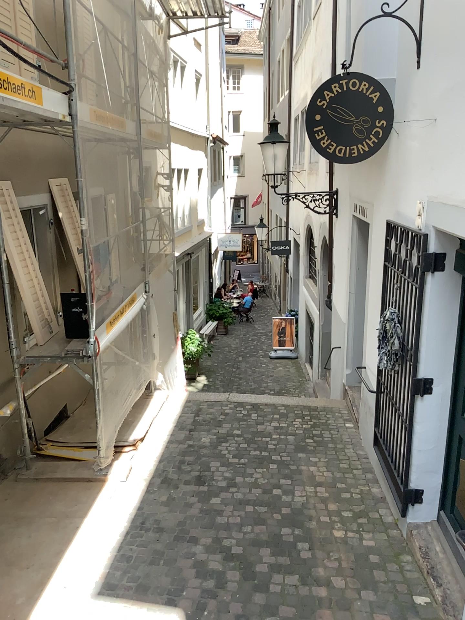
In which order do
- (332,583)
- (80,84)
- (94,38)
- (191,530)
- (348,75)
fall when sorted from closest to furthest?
(332,583)
(348,75)
(191,530)
(80,84)
(94,38)

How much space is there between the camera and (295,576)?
3.36 meters

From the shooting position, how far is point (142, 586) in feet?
10.7

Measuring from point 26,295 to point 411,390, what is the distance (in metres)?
3.43

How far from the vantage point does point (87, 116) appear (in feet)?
14.4

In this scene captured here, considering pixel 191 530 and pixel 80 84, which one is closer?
pixel 191 530

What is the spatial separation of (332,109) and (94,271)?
2.49 metres

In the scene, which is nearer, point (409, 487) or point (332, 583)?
point (332, 583)

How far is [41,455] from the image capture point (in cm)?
497

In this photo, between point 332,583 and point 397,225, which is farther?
point 397,225

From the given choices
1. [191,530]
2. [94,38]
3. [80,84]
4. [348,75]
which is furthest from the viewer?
[94,38]

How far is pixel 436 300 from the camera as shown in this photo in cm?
332

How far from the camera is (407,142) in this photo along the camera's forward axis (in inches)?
151

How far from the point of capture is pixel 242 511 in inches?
166

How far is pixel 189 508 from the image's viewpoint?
4230mm

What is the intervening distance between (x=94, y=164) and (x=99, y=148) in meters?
0.18

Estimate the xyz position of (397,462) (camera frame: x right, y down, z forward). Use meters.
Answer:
(1.27, 1.20, 4.02)

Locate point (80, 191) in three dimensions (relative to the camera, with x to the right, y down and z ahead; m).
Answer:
(-1.35, -1.03, 4.56)

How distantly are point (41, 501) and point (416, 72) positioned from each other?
430cm

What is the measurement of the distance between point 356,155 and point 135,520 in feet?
10.5

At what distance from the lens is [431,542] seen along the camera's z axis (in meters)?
3.57

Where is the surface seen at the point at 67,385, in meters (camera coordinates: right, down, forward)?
(-1.56, 0.73, 4.88)

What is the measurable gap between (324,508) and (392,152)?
9.66 feet
